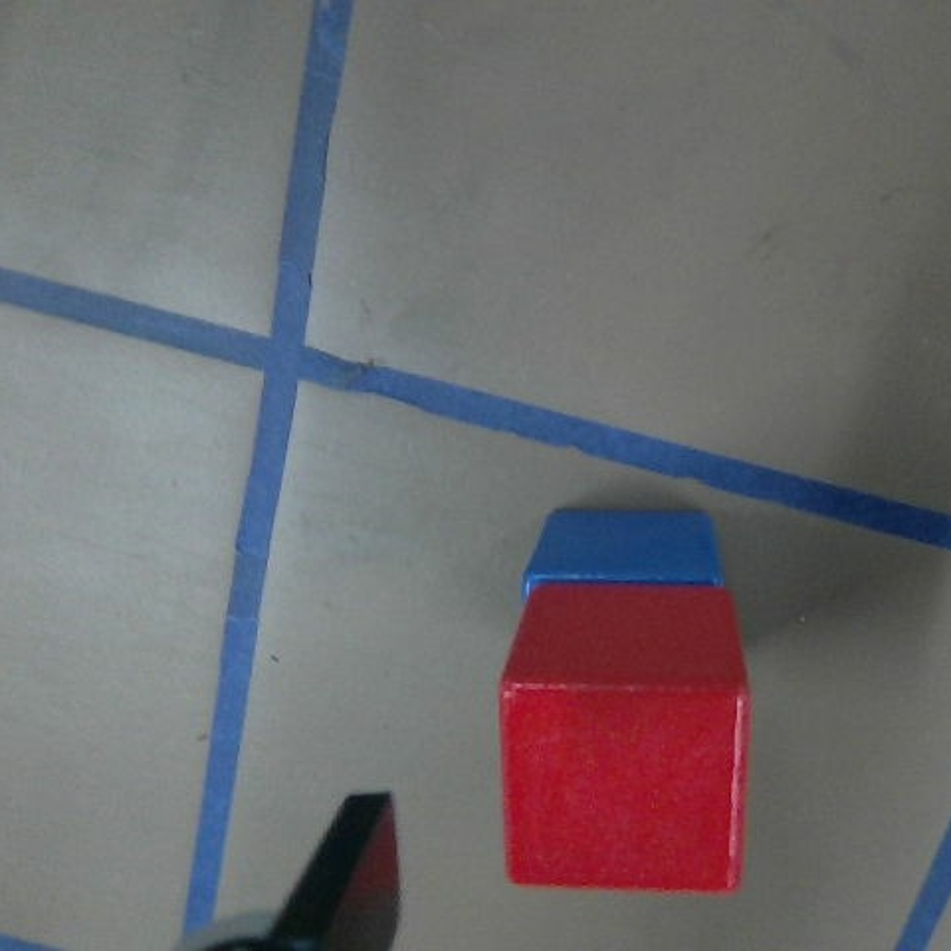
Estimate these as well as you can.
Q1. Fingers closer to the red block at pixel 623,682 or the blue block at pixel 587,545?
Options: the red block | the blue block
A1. the red block

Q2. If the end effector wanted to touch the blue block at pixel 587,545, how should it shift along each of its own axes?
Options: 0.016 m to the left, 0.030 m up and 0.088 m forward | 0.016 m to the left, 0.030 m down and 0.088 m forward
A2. 0.016 m to the left, 0.030 m up and 0.088 m forward

